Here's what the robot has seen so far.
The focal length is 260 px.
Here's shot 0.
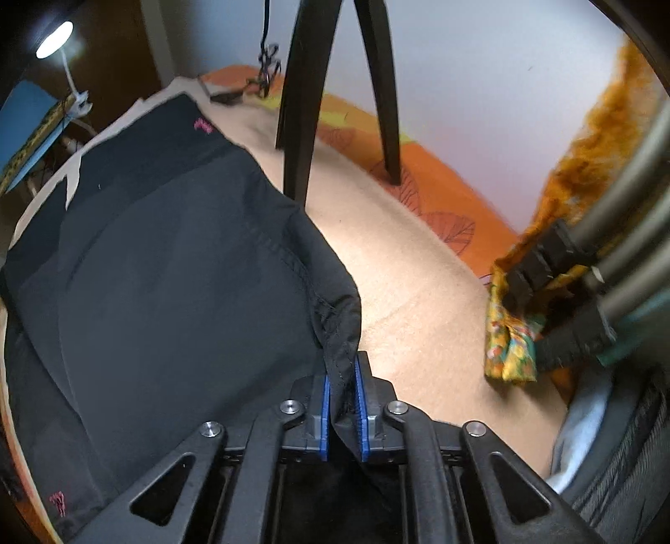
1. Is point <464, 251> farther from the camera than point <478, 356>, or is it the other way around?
point <464, 251>
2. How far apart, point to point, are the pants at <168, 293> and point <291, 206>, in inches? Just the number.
3.7
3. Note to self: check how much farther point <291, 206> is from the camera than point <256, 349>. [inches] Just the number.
1.2
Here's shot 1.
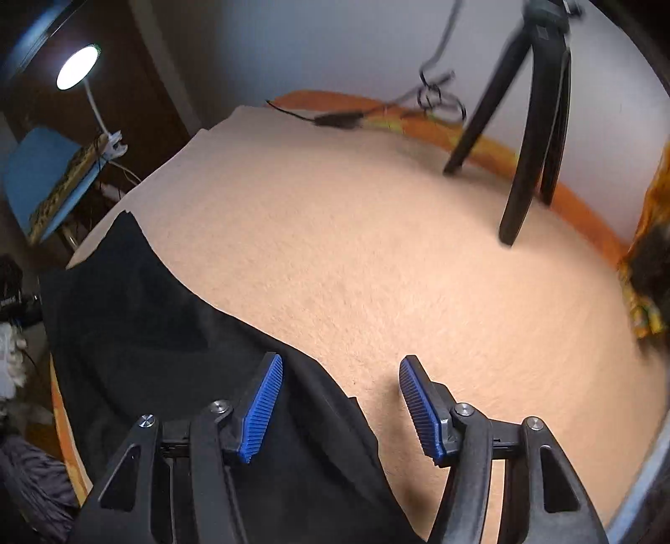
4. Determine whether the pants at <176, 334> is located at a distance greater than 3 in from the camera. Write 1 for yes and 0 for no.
1
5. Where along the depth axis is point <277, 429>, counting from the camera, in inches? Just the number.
4.7
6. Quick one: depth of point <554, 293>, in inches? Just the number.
5.6
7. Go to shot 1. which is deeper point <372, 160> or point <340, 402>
point <372, 160>
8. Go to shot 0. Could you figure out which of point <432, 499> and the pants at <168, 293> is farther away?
pants at <168, 293>
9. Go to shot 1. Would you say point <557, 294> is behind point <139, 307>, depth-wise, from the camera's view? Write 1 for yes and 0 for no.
0
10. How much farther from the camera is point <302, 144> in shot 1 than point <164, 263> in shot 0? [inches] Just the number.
5.2
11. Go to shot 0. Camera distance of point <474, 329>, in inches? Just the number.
5.3
